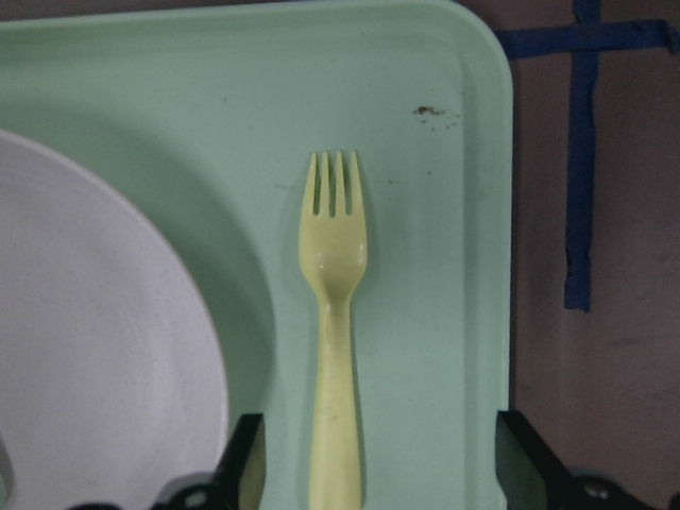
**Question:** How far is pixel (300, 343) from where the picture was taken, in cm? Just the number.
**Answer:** 19.9

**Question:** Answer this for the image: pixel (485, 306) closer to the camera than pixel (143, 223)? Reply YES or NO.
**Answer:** NO.

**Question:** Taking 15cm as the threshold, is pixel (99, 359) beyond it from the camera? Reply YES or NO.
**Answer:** YES.

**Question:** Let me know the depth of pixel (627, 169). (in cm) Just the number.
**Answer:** 18.5

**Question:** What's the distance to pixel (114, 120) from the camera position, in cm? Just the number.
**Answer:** 18.2

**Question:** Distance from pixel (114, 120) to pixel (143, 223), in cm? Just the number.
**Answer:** 5.0

